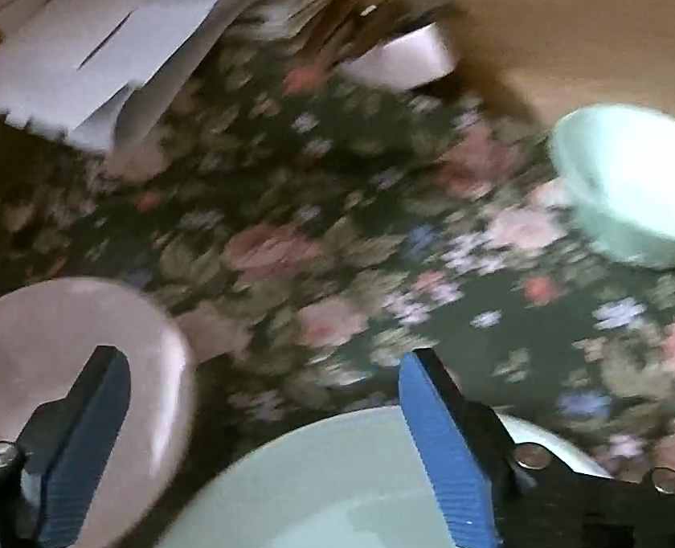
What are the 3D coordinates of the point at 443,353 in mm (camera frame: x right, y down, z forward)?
(55, 41, 250)

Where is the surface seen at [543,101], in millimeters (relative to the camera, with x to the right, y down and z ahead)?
(164, -128, 346)

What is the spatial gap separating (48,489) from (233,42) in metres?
0.269

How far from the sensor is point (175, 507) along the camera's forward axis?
0.654 ft

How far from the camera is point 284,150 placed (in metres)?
0.305

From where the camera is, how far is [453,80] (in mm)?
327

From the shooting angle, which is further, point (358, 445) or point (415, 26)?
point (415, 26)

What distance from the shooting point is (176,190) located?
0.348 meters

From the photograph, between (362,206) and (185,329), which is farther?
(362,206)

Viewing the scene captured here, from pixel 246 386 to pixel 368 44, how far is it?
0.699 feet

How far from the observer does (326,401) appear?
0.239 meters

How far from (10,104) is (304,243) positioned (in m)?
0.209

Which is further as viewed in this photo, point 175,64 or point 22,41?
point 22,41

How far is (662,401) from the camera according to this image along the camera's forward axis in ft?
0.699

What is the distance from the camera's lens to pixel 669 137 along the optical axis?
0.990 feet

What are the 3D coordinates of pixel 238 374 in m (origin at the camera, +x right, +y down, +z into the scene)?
(-0.051, 0.053, 0.252)

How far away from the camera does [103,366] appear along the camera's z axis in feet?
0.320

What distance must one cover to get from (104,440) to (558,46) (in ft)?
1.189

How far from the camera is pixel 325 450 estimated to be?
190 mm

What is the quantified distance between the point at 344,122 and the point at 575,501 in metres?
0.259

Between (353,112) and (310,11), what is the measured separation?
0.074 meters

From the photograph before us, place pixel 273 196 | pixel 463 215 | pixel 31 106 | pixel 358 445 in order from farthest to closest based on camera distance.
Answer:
pixel 273 196 → pixel 463 215 → pixel 31 106 → pixel 358 445

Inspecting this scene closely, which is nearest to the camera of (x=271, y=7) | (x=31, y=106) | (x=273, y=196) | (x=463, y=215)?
(x=31, y=106)
